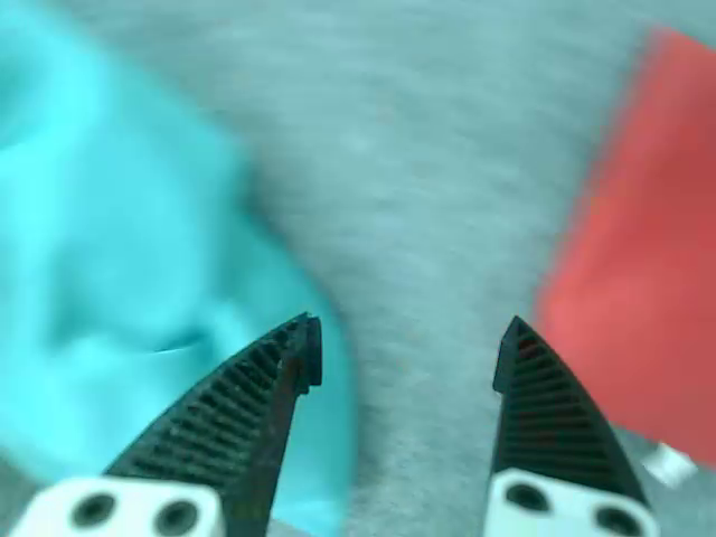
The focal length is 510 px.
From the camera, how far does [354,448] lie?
252 mm

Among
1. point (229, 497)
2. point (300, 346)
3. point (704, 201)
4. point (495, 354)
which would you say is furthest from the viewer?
point (495, 354)

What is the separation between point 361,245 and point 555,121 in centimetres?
9.4

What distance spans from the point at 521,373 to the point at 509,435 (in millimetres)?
20

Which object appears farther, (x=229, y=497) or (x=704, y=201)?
(x=704, y=201)

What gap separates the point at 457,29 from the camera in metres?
0.198

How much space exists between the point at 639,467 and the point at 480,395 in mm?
91

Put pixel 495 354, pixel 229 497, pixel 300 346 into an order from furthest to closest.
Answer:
1. pixel 495 354
2. pixel 300 346
3. pixel 229 497

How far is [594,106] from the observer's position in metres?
0.205

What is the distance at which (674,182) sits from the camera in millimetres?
201

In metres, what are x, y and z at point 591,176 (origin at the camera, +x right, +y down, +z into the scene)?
(0.100, -0.036, 0.213)

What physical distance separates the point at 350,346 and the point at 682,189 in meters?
0.153

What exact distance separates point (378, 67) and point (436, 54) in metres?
0.023

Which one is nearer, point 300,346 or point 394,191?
point 300,346

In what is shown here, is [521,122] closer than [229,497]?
No

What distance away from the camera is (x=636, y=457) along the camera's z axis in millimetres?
253

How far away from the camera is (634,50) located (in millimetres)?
198

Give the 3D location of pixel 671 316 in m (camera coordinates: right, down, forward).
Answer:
(0.135, 0.022, 0.216)

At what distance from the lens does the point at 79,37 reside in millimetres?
203

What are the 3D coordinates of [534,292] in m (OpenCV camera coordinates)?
(0.082, 0.013, 0.229)

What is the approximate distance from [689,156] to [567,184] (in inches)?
1.74

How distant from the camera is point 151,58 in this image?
205 mm

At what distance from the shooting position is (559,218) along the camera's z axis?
0.218 metres
